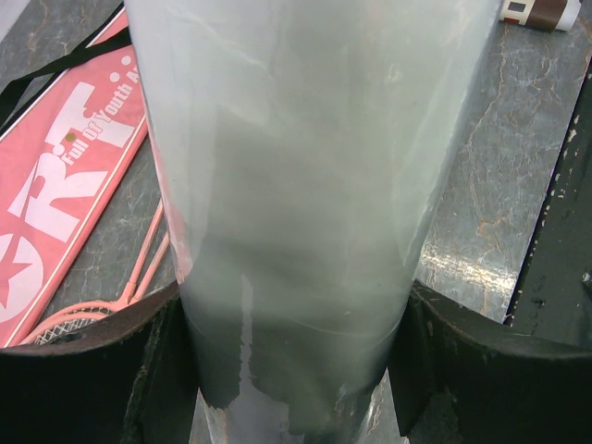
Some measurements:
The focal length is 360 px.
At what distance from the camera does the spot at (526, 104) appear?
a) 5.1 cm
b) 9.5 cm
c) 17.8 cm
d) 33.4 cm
d
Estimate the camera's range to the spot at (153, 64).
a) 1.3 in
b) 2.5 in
b
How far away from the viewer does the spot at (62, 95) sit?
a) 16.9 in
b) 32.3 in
a
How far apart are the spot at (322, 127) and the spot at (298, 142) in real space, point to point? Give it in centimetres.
0.5 cm
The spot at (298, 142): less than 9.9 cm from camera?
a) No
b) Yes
b
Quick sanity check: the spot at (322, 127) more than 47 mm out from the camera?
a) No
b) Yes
b
